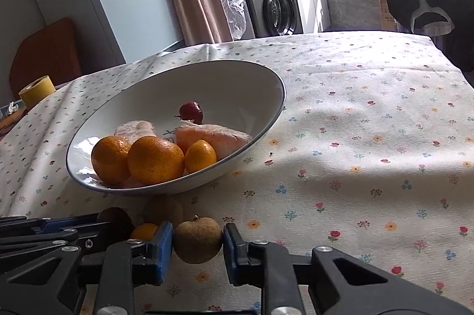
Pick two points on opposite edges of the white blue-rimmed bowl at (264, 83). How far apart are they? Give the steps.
Real size ≈ 19.0 cm
Opposite edges: (67, 173), (285, 88)
Size in the image = sqrt((285 - 67)^2 + (173 - 88)^2) = 234 px
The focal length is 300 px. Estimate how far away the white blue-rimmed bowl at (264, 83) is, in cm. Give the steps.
Depth = focal length * real size / size in the image = 300 * 19.0 / 234 = 24.4 cm
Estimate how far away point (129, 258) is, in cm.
8.4
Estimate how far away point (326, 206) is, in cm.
17.6
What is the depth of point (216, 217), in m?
0.20
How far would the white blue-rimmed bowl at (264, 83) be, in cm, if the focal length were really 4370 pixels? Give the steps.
Depth = focal length * real size / size in the image = 4370 * 19.0 / 234 = 354.8 cm
